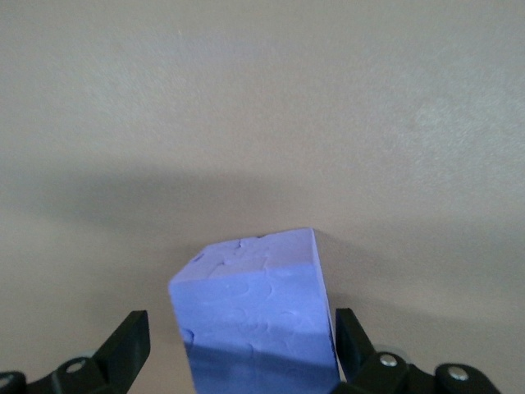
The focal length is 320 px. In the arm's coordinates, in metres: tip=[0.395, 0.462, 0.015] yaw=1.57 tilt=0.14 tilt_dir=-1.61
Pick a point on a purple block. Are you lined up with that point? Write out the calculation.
Purple block: at (250, 301)
Going straight down, the gripper lands at: (243, 313)
Gap right in the picture ~ 0.012 m
Gap up in the picture ~ 0.025 m
Picture right, in the arm's axes = (cos(yaw), sin(yaw)) = (cos(1.57), sin(1.57)) = (0.001, 1.000)
Picture up, in the arm's axes = (-sin(yaw), cos(yaw)) = (-1.000, 0.001)
Move = gap right * picture right + gap up * picture up = 0.012 * (0.001, 1.000) + 0.025 * (-1.000, 0.001) = (-0.025, 0.012) m
Goal = tip + move = (0.395, 0.462) + (-0.025, 0.012) = (0.370, 0.474) m
Distance to move = sqrt((-0.025)**2 + 0.012**2) = 0.028 m
Lined up (within 0.02 m)? 0.028 >= 0.02, so no
